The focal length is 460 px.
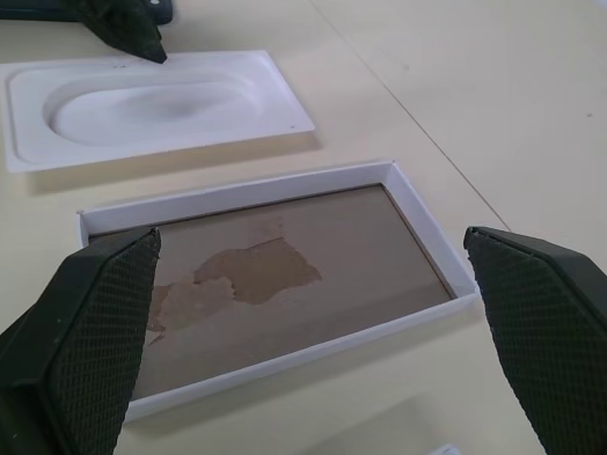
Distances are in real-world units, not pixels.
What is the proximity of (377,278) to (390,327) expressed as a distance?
0.093 feet

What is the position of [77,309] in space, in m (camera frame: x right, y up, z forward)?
(-0.032, -0.012, 0.063)

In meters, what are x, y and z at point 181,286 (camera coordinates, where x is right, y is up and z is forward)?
(-0.056, -0.027, 0.208)

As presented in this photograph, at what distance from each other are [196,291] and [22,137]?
137mm

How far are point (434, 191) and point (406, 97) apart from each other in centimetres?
9.5

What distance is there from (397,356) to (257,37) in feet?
0.861

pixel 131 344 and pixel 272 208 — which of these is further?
pixel 272 208

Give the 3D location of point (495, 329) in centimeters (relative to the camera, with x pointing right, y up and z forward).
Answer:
(3.8, -2.0, 9.4)

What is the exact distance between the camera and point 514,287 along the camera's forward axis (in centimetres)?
8.6

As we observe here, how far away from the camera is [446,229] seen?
266 millimetres

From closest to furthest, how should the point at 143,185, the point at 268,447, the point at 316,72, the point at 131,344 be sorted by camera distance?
1. the point at 131,344
2. the point at 268,447
3. the point at 143,185
4. the point at 316,72

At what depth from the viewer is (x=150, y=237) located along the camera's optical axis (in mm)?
96

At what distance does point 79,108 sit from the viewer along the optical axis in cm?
26.5

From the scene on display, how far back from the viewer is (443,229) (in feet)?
0.867

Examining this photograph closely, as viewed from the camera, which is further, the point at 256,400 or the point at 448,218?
the point at 448,218

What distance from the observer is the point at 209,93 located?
29.9cm

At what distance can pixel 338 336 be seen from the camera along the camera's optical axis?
0.693ft

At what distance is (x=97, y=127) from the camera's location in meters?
0.259

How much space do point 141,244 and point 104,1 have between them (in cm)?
23.6

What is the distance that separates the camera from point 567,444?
73 millimetres

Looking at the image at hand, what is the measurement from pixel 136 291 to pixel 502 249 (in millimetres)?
70

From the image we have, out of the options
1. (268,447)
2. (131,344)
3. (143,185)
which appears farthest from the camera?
(143,185)

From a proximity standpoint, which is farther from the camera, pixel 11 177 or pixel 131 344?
pixel 11 177
